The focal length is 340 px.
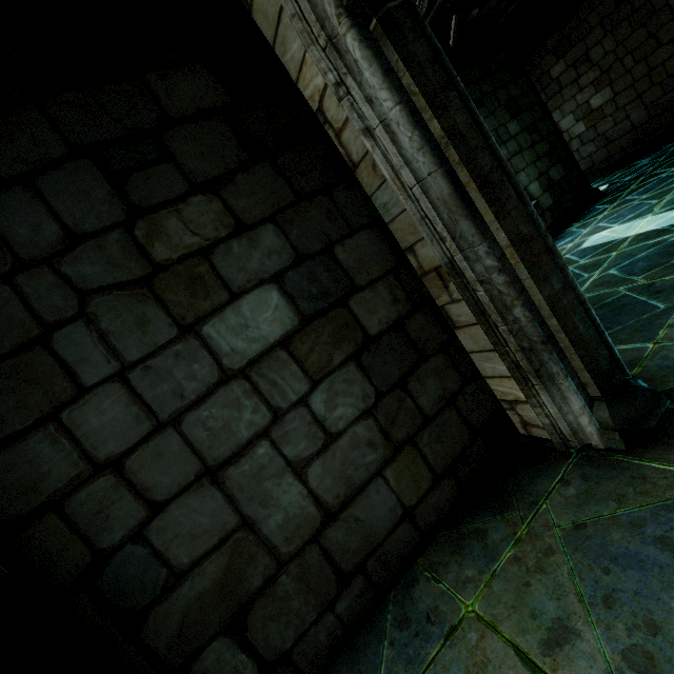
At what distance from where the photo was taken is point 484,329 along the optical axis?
2.24 metres

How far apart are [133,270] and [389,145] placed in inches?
65.5

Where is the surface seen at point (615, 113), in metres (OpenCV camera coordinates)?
(7.87, -6.32, 9.52)

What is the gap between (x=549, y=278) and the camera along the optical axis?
6.66ft

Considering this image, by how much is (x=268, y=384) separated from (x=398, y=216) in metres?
1.46

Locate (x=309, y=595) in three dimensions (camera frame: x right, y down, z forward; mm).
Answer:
(-167, 1546, 2016)

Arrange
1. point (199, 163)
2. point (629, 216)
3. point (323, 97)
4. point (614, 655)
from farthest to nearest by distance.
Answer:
point (629, 216) → point (323, 97) → point (199, 163) → point (614, 655)

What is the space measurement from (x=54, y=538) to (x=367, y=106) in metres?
2.84

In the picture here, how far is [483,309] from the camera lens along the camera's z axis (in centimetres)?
221

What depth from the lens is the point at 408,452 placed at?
2363 millimetres

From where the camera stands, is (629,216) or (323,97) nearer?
(323,97)

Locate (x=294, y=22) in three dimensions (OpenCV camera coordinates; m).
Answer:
(-0.25, -1.84, 1.97)

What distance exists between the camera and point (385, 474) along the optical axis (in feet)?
7.48

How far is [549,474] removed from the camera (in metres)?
2.25

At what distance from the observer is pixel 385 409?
7.66 ft

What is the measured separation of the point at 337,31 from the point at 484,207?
1.31 m

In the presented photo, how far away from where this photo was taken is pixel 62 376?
1.71 m

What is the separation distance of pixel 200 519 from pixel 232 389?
2.38 ft

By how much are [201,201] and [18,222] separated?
90 cm

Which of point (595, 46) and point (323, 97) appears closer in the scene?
point (323, 97)

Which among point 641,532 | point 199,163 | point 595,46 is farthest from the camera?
point 595,46

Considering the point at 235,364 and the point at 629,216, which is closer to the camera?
the point at 235,364

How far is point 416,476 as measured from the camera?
2361 millimetres
